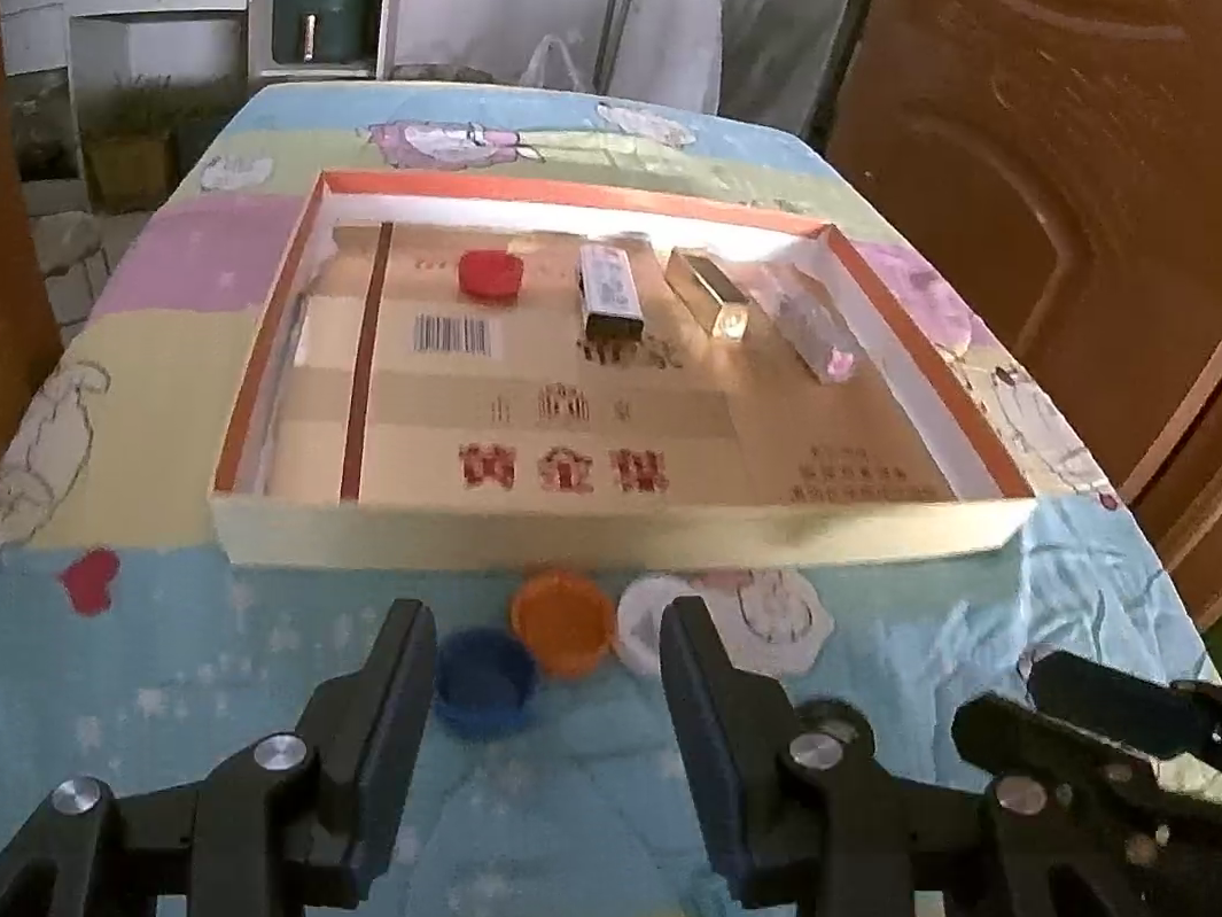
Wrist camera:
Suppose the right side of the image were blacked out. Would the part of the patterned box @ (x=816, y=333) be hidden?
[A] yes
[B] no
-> A
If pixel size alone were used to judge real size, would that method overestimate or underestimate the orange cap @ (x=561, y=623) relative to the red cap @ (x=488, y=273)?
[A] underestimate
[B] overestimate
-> B
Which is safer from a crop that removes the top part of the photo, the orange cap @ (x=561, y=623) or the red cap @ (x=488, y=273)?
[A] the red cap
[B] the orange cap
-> B
